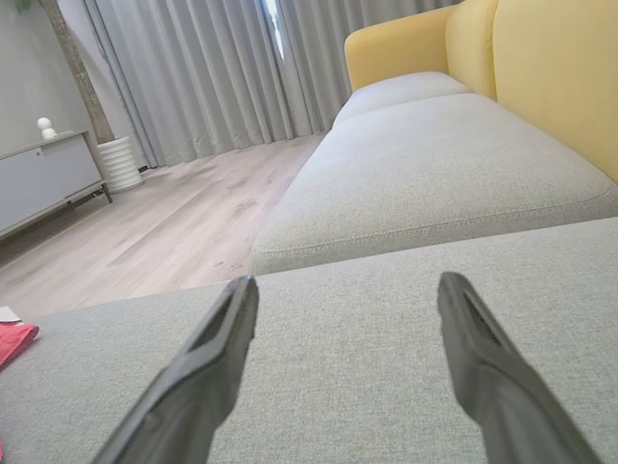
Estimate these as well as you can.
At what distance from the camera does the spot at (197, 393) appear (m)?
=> Approximately 0.08 m
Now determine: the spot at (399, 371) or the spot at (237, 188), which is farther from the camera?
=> The spot at (237, 188)
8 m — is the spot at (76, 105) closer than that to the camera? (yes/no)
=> Yes
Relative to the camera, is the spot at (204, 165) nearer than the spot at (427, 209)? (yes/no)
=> No
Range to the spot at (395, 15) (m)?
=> Approximately 3.37 m
